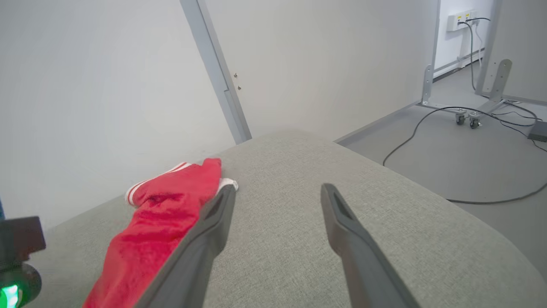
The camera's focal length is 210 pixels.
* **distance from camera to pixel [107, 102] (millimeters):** 470
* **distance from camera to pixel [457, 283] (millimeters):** 166
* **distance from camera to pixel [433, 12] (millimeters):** 911
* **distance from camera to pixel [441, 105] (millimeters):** 1117
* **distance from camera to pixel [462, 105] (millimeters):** 1077
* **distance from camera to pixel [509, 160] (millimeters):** 746
